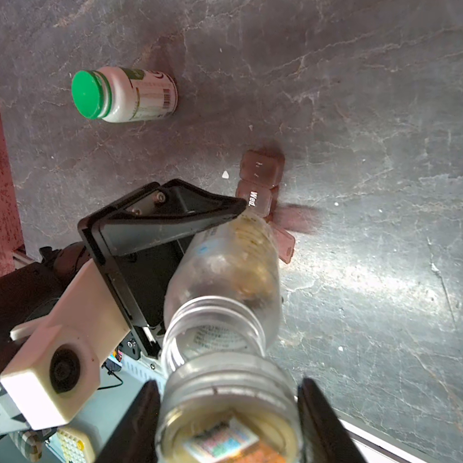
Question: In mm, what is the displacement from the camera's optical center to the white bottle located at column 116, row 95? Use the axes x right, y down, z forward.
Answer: [-102, -109, 307]

